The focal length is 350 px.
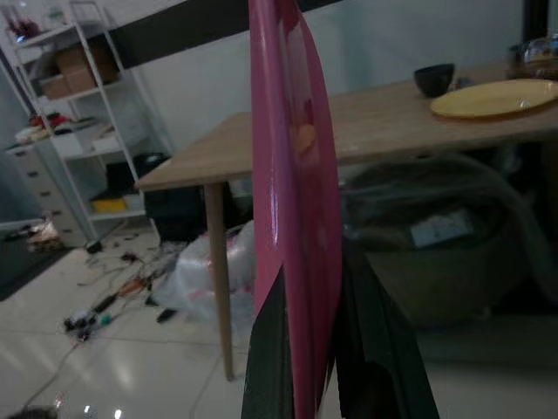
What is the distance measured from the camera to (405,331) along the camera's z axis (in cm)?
7.1

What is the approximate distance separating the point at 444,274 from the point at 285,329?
87.5cm

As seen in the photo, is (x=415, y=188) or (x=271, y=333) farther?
(x=415, y=188)

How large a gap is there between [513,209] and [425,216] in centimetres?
21.5

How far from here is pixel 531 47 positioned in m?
0.73

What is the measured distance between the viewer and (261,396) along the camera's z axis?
62 millimetres

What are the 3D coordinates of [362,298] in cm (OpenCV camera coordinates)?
(1.8, 2.0, 7.6)

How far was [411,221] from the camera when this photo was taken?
854 millimetres

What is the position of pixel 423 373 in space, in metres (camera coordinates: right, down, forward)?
(0.027, 0.031, 0.065)

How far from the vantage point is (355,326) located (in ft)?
0.23

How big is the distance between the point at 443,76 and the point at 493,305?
2.044ft

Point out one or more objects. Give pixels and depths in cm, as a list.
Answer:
- dark cup (433, 78): 80.2 cm

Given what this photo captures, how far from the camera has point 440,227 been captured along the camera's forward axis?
823mm

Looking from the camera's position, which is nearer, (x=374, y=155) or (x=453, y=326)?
(x=374, y=155)

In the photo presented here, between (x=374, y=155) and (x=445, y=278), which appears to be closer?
(x=374, y=155)

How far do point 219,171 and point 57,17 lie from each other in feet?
5.05

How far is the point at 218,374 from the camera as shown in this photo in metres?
1.05

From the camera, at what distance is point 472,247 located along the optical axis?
31.90 inches
